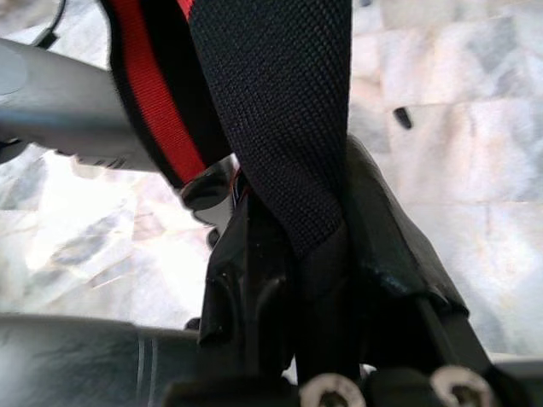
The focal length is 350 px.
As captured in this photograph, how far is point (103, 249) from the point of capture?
101.7 centimetres

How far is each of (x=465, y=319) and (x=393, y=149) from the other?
87.5cm

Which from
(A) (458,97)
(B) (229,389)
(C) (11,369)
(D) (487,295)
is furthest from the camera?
(A) (458,97)

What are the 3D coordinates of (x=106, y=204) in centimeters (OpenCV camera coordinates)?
(-51.6, 0.2, 107.2)

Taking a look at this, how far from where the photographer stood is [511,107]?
85.1cm

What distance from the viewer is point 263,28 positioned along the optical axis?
5.7 centimetres

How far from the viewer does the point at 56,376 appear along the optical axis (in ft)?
0.628

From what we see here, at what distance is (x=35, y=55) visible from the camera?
0.258m

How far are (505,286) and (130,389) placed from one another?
784 mm

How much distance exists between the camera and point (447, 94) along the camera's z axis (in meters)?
0.901

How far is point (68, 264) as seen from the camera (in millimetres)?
1025

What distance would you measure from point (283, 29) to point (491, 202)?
0.891 m

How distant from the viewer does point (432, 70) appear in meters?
0.935

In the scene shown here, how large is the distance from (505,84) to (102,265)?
1.202m

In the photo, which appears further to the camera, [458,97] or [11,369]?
[458,97]

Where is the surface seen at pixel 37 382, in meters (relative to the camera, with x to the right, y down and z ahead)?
(-0.129, 0.099, 0.190)

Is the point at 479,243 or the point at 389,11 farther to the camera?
the point at 389,11

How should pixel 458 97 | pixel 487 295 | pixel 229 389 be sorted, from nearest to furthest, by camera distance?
pixel 229 389 < pixel 487 295 < pixel 458 97

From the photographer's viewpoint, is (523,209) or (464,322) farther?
(523,209)

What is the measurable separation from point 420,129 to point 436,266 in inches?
36.29

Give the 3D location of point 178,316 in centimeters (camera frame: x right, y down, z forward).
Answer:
(-24.1, 29.3, 89.8)

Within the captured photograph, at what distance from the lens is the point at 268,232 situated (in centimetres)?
6.0

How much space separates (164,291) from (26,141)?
72.1 centimetres
